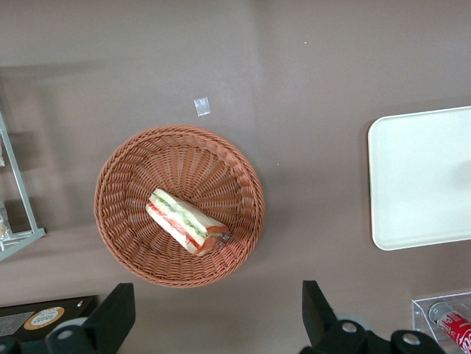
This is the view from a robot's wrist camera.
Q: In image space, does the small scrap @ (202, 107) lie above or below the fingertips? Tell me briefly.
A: In the image, the small scrap @ (202, 107) is above the fingertips.
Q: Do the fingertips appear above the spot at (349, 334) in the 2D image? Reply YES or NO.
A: YES.
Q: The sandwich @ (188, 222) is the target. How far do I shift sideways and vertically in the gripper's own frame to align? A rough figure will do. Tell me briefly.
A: You'd move 0.07 m left and 0.06 m down.
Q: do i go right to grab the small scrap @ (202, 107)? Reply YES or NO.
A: NO
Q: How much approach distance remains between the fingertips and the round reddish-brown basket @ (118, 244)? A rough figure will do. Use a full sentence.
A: The forward distance from the fingertips along the gripper's axis to the round reddish-brown basket @ (118, 244) is 0.34 m.
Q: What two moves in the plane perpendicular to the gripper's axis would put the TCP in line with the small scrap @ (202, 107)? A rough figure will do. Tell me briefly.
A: You'd move 0.05 m left and 0.13 m up.
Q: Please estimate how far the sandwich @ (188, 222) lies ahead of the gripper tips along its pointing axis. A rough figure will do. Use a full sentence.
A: Along the tool axis, the sandwich @ (188, 222) sits beyond the tool tip by 0.29 m.
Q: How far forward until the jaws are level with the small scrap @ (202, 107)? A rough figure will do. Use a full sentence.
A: In the gripper's forward direction, the gap from the tips to the small scrap @ (202, 107) measures 0.39 m.
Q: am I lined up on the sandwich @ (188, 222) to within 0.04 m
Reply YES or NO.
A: NO
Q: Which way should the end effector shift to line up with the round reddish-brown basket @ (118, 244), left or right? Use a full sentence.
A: To line up with the round reddish-brown basket @ (118, 244), the gripper must shift left.
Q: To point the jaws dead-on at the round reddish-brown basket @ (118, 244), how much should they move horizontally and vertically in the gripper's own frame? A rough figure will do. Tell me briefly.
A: Move 0.20 m left and 0.12 m down.
